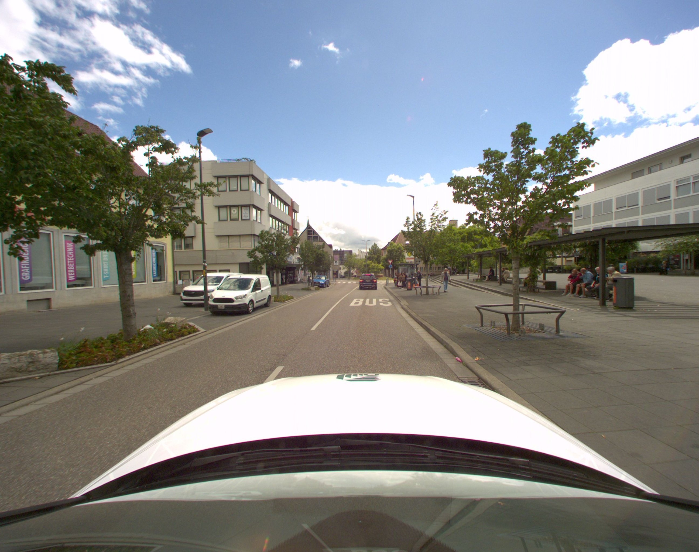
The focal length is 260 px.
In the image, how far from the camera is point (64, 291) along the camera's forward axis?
42.5 ft

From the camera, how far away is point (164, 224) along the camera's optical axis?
6.90 m

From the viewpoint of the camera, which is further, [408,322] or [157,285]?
[157,285]

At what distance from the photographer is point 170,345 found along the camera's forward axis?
614 centimetres

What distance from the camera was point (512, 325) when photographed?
6470 mm

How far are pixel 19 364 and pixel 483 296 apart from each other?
16.0 meters

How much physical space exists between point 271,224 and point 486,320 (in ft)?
120

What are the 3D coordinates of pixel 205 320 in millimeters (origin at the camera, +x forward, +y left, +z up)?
(9614, 5460, -1676)

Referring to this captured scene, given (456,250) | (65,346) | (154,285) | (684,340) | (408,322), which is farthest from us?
(456,250)

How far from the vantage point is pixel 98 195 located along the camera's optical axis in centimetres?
524

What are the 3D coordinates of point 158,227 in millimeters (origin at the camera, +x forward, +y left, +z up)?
(7212, 5387, 1269)

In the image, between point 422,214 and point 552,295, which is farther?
point 422,214

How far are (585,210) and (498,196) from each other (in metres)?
44.8

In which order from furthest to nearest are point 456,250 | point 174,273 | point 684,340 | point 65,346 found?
point 456,250 → point 174,273 → point 65,346 → point 684,340

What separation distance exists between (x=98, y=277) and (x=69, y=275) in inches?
56.7

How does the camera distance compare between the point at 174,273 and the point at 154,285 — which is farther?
the point at 174,273

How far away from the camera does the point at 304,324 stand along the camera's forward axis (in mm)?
8414

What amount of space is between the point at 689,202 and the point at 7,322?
164ft

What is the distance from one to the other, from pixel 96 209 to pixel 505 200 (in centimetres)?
871

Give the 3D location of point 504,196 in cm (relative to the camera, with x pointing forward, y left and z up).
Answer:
(579, -332, 170)

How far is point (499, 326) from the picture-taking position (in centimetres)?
685

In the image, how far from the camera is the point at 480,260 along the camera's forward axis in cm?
2379

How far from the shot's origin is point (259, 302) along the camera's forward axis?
12.3 m
